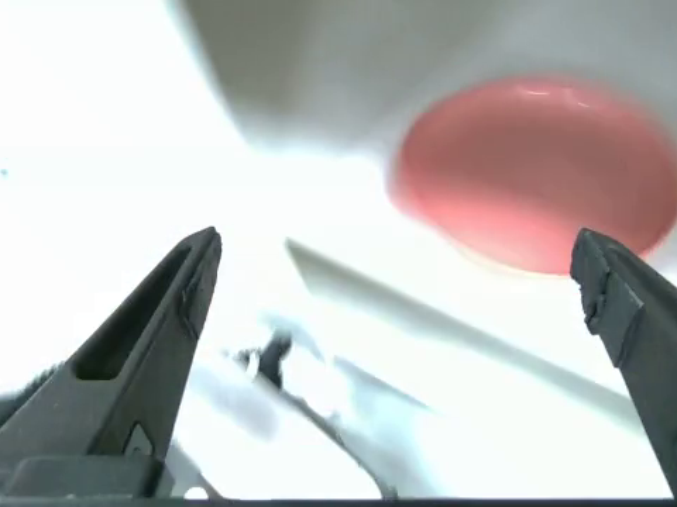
<question>In this image, which is closer: pixel <79, 440> or pixel <160, 293>?</question>
<answer>Pixel <79, 440>.</answer>
<question>What distance is pixel <120, 403> from the camera at?</question>
<answer>About 71 millimeters.</answer>
<question>Measure the straight-line distance from pixel <79, 440> to pixel <367, 62>.</question>
<answer>About 316 millimeters.</answer>
<question>Work out which of pixel <656, 364> and pixel <358, 202> is closer to the camera.</question>
<answer>Pixel <656, 364>.</answer>
<question>Measure how far pixel <120, 403> and pixel <319, 71> are from each other.</question>
<answer>About 308 millimeters.</answer>
<question>What's the depth to pixel <367, 62>?</question>
<answer>About 330 millimeters.</answer>
<question>How far does the camera sit from pixel <319, 71>?</question>
<answer>About 336 millimeters.</answer>
